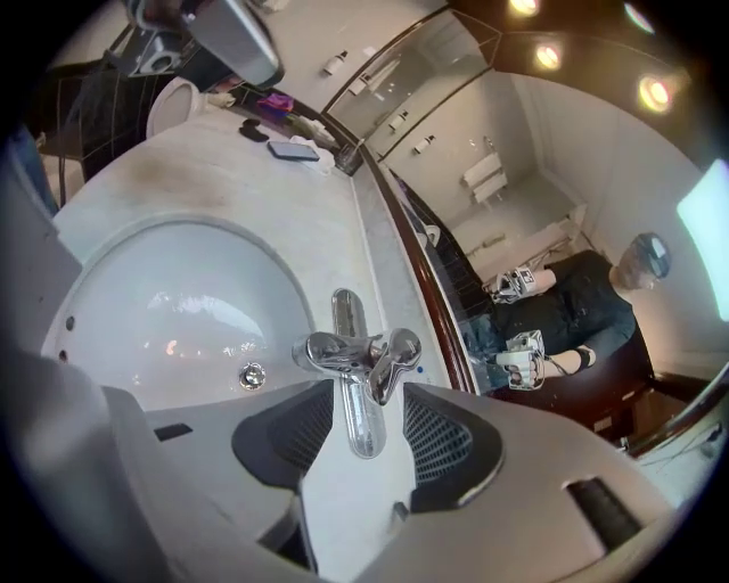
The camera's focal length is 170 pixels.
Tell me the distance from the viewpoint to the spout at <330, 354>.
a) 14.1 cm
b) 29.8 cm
a)
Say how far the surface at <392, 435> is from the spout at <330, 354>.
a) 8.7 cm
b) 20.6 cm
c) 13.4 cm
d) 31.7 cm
b)
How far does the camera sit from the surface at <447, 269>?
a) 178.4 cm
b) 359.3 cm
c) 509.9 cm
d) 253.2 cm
a)
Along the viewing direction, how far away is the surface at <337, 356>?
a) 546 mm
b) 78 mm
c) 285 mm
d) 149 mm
d)
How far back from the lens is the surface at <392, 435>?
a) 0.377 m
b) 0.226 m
b)
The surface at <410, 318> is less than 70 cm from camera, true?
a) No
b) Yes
b)
